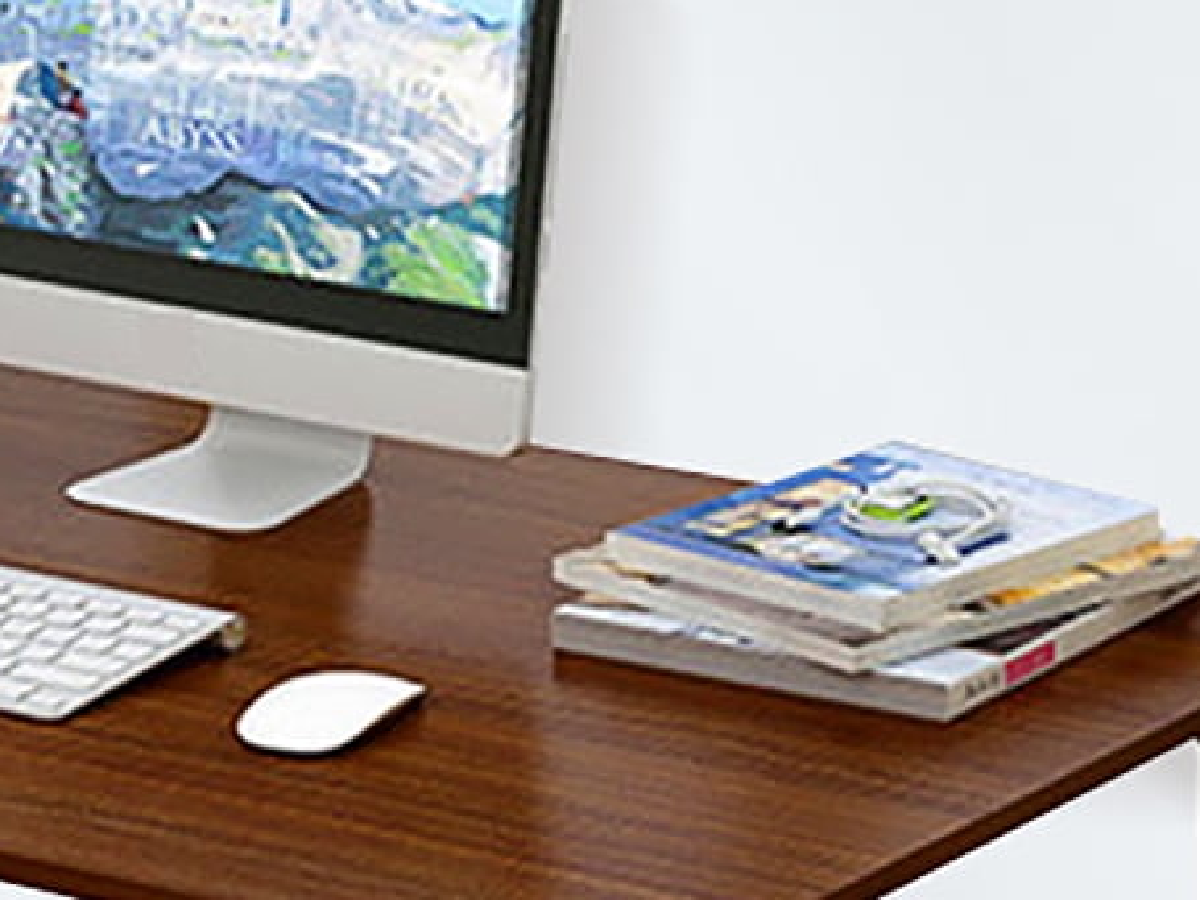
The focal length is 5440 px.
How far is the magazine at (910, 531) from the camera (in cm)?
229.1
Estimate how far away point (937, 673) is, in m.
2.266
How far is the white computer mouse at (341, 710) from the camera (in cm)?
220.5
